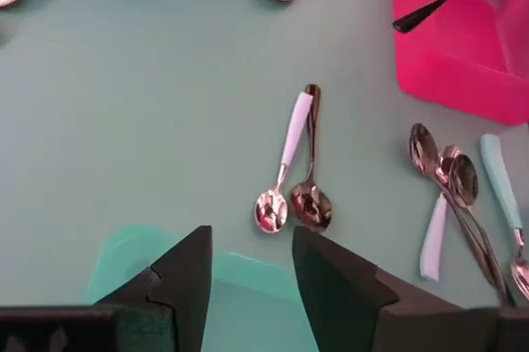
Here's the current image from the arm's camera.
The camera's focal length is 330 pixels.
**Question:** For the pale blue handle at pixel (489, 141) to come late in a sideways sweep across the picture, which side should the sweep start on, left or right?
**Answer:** left

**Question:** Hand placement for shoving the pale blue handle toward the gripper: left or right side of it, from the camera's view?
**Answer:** right

